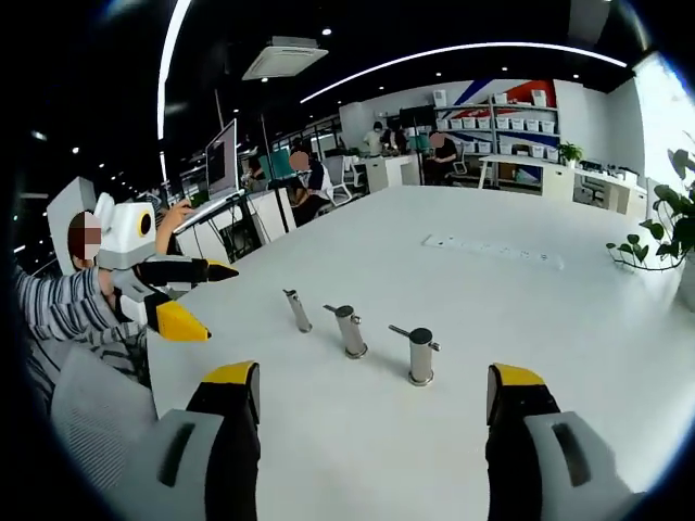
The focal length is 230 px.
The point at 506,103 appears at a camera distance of 3.1 metres.
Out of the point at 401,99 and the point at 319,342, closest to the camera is the point at 319,342.
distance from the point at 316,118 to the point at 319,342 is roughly 6.7 metres
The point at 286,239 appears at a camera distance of 0.7 metres.
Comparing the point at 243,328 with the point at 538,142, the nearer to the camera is the point at 243,328.
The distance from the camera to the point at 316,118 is 5.4 metres.
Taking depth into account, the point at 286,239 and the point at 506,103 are 5.2 metres apart.
